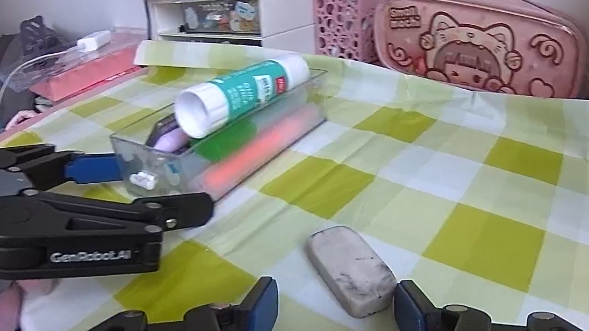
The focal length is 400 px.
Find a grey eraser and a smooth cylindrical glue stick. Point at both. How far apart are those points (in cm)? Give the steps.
Grey eraser: pixel (359, 278), depth: about 16.8 cm
Smooth cylindrical glue stick: pixel (207, 106), depth: about 21.1 cm
Gap in the image plane: about 11.7 cm
Depth gap = 21.1 - 16.8 = 4.3 cm
Total distance = sqrt(gap in the image plane^2 + depth gap^2) = sqrt(11.7^2 + 4.3^2) = 12.5 cm
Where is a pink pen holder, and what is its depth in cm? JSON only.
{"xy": [344, 12], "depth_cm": 44.1}
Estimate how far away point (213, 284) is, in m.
0.18
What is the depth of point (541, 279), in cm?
17.3
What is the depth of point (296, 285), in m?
0.18
